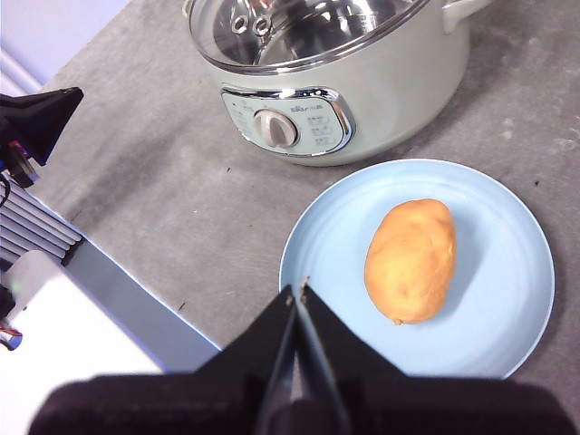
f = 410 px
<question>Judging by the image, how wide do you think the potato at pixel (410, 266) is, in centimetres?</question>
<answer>around 6.1 centimetres</answer>
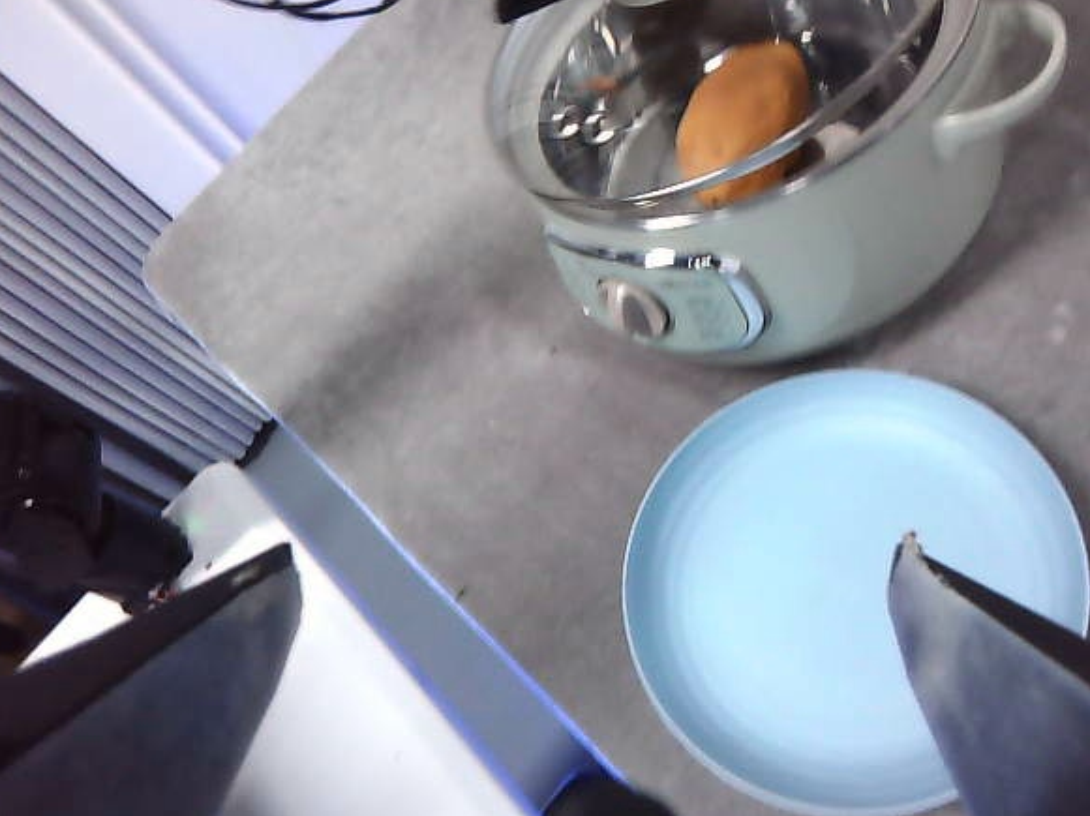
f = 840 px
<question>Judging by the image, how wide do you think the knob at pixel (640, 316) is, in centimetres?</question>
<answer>around 3.8 centimetres</answer>
